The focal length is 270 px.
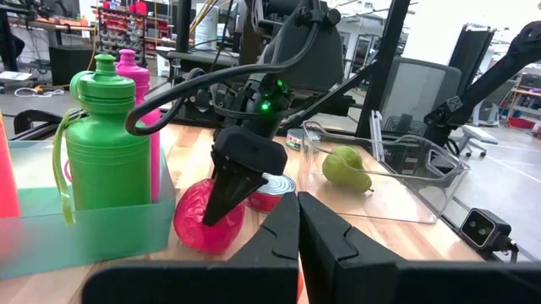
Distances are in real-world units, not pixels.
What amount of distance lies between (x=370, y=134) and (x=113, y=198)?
67.3 cm

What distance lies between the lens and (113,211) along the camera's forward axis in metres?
0.26

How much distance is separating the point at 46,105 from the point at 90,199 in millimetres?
3813

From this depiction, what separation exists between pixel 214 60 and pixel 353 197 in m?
0.79

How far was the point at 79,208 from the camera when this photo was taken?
10.34 inches

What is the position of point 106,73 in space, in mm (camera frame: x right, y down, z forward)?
(-146, -72, 239)

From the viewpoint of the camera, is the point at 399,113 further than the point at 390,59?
Yes

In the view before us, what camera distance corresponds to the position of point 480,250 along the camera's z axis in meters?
0.39

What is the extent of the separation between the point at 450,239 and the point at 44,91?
457.3cm

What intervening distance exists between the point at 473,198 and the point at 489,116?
1.62 meters

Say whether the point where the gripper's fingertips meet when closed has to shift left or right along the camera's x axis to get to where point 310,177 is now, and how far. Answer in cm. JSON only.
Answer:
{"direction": "right", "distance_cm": 5.0}

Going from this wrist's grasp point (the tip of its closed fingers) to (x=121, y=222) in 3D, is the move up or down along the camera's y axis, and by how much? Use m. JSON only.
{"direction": "down", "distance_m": 0.048}

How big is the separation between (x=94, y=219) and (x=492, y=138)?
195.3 cm

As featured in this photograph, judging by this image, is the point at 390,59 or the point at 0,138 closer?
the point at 0,138

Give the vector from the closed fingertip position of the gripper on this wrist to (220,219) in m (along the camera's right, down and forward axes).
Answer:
(-0.062, 0.045, 0.161)

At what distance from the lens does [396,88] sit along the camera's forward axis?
1.91m

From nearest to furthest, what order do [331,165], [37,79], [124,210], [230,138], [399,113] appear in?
[230,138], [124,210], [331,165], [399,113], [37,79]

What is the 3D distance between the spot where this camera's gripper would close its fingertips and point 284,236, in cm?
4.1

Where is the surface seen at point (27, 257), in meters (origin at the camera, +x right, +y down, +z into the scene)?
(-0.223, 0.093, 0.246)

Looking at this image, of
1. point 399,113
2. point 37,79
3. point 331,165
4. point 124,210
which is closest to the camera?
point 124,210

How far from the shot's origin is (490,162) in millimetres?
3669

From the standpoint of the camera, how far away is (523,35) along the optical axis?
2.167 ft

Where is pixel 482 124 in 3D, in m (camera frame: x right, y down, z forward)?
(2.822, -0.406, 3.652)

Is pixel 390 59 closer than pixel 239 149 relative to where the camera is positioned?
No

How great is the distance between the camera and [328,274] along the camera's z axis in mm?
67

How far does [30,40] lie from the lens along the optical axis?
3.94m

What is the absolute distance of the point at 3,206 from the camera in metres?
0.25
